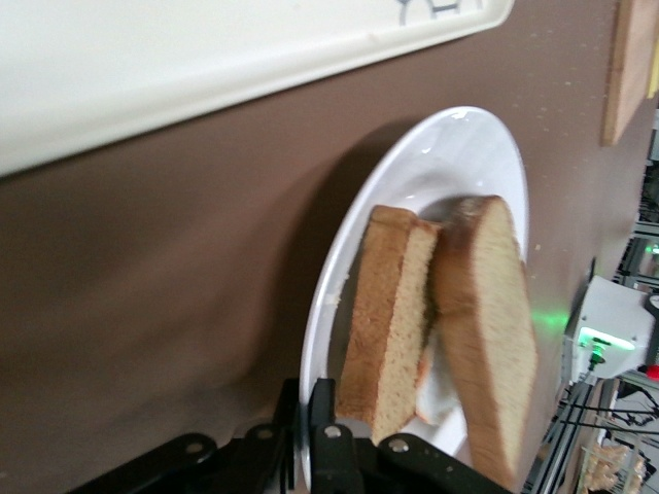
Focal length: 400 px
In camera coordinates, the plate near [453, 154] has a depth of 0.195m.
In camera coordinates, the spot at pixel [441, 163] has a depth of 0.193m.
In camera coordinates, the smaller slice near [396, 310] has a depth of 0.153m.
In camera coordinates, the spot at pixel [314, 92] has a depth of 0.152m.
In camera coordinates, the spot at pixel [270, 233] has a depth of 0.149m.
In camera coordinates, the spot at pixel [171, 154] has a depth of 0.116m.
